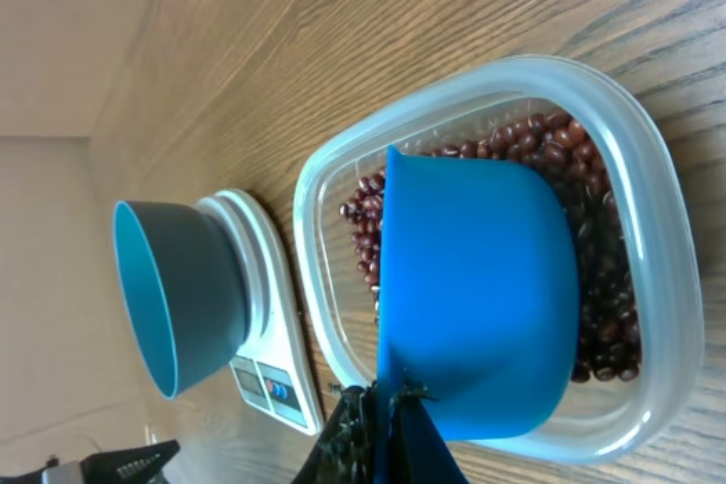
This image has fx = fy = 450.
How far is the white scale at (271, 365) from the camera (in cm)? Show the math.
Physical size ≈ 21.8 cm
Edges: (231, 190), (283, 422)
Apparent size = √((283 - 231)² + (422 - 190)²) = 238 px
Depth = focal length · physical size / apparent size = 450 · 21.8 / 238 = 41.2 cm
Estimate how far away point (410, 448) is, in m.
0.07
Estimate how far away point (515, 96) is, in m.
0.12
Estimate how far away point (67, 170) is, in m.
1.00
